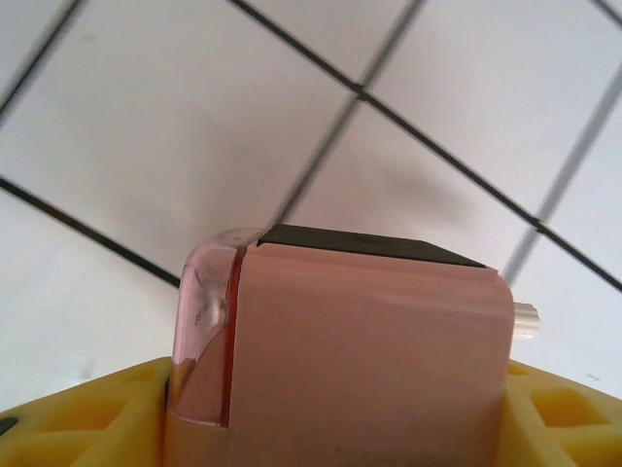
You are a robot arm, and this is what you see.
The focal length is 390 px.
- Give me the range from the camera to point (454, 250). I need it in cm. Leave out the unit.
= 16.4
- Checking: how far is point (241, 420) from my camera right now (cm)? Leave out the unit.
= 6.3
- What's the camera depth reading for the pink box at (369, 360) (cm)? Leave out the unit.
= 6.1
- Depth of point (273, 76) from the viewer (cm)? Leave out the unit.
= 14.5
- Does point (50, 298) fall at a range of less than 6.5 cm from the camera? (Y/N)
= N
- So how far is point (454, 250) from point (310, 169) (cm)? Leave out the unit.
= 7.1
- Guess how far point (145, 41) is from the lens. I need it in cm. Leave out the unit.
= 13.6
